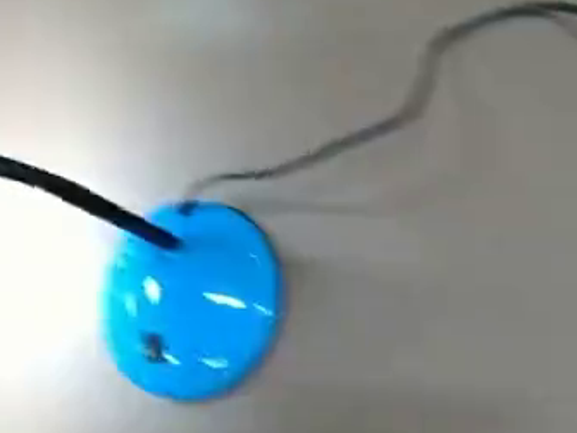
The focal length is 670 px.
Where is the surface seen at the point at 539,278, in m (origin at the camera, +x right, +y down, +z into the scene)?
(0.153, 0.037, 0.388)

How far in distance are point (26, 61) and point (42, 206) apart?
5.11 inches

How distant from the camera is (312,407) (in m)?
0.427

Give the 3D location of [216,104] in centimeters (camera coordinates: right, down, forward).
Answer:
(-5.1, -8.2, 51.7)

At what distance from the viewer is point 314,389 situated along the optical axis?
430 mm

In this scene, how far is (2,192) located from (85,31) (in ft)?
0.478

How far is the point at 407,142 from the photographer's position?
1.467 ft

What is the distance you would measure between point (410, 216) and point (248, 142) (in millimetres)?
136

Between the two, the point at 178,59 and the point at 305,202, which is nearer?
the point at 305,202

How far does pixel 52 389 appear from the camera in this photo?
0.514 meters

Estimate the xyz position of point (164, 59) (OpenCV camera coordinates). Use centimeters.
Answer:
(-9.3, -12.0, 54.5)

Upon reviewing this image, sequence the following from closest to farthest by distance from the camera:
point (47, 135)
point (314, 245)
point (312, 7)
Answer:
point (314, 245) → point (312, 7) → point (47, 135)

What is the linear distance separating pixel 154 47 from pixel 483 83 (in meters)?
0.262

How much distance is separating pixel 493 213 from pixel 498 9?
5.56 inches

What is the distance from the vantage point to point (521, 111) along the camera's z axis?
419mm

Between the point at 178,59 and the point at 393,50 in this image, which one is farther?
the point at 178,59

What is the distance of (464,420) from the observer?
0.386 metres

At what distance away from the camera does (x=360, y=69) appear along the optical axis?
475mm

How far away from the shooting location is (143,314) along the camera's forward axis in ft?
1.542

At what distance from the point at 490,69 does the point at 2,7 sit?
428 millimetres

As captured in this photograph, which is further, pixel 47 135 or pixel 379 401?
pixel 47 135

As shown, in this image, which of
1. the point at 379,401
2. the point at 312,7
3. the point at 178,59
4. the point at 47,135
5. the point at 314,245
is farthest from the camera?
the point at 47,135

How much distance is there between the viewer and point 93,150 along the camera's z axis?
55.3cm
